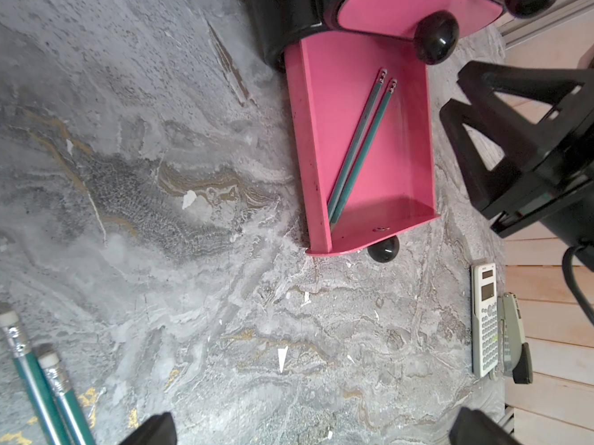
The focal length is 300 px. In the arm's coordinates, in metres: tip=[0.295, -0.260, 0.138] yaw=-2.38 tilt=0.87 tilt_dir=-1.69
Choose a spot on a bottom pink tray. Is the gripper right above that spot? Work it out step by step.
Bottom pink tray: pixel (333, 62)
Spot straight below the gripper: (182, 346)
Error right in the picture: about 0.110 m
Error up in the picture: about 0.203 m
Picture right, in the arm's axes = (cos(yaw), sin(yaw)) = (cos(-2.38), sin(-2.38)) = (-0.724, -0.690)
Picture up, in the arm's axes = (-sin(yaw), cos(yaw)) = (0.690, -0.724)
Move = error right * picture right + error up * picture up = 0.110 * (-0.724, -0.690) + 0.203 * (0.690, -0.724) = (0.060, -0.223) m
Target = tip + move = (0.295, -0.260) + (0.060, -0.223) = (0.355, -0.483) m
Length of the move = sqrt(0.060^2 + (-0.223)^2) = 0.231 m
Lined up (within 0.02 m)? 0.231 >= 0.02, so no
